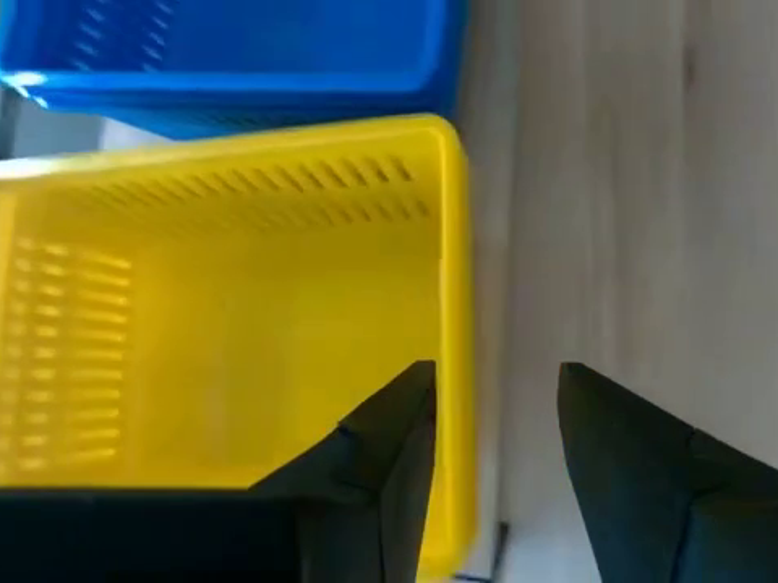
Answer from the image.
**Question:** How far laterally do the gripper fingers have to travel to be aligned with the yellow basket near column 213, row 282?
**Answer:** Close to 12.5 cm left.

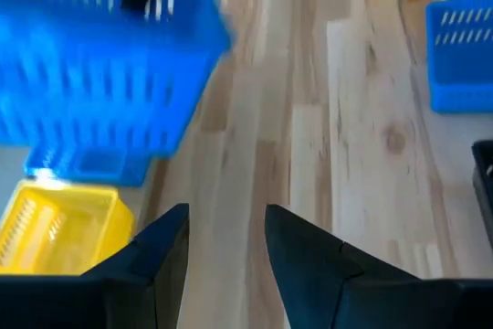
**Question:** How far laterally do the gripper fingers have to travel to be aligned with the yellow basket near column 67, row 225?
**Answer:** Close to 19.3 cm left.

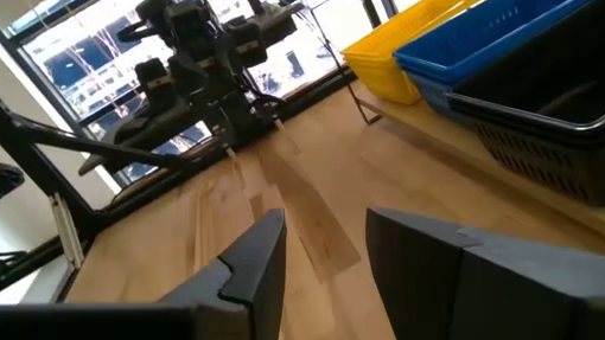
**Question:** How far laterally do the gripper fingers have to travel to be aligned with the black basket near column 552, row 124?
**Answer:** Close to 12.5 cm right.

